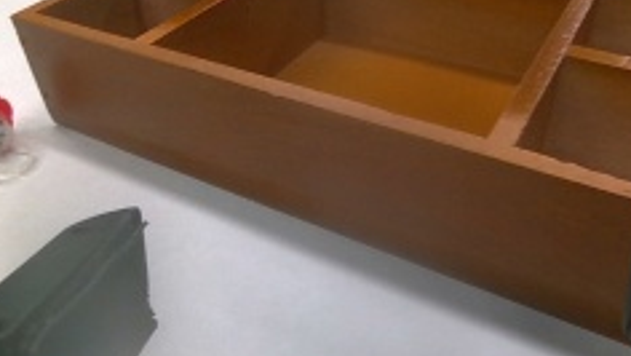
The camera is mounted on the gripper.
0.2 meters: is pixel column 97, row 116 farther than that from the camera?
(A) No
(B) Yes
(B)
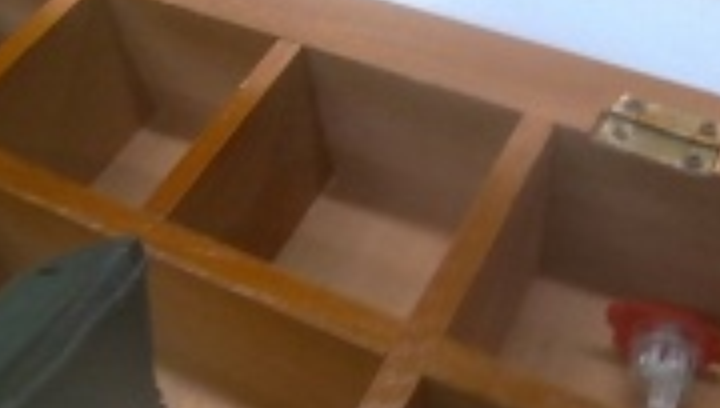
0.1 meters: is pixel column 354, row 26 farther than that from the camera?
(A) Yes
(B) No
(A)
